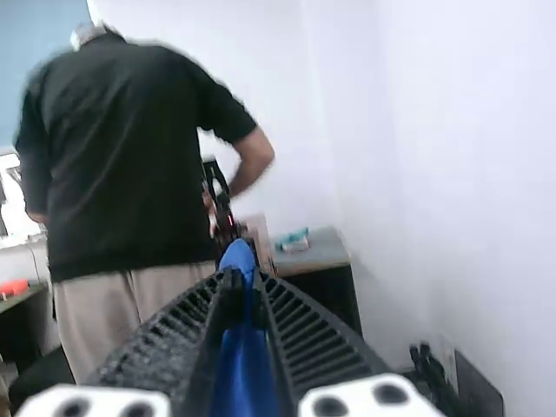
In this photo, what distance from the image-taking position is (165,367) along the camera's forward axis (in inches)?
3.34

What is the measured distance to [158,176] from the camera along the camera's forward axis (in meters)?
0.73

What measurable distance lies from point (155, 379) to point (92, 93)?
2.407 feet

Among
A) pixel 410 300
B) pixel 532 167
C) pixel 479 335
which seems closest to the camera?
pixel 532 167

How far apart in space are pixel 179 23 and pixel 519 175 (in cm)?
132.0

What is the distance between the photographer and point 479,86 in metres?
0.80

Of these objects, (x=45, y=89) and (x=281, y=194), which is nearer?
(x=45, y=89)

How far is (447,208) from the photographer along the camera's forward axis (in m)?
0.99

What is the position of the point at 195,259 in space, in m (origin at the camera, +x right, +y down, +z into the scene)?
(-0.151, 0.108, 0.762)

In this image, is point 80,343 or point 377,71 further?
point 377,71

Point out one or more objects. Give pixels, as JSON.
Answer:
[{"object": "blue shirt", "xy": [239, 348]}]

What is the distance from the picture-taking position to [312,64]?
158.8 cm

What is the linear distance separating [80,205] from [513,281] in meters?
0.85

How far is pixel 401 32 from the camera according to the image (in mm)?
1047

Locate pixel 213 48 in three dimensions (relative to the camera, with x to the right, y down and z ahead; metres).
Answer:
(-0.235, -0.611, 1.557)

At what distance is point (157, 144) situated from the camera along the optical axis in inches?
28.80

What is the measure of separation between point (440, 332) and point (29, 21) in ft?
6.77

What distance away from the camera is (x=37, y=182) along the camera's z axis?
2.511 feet
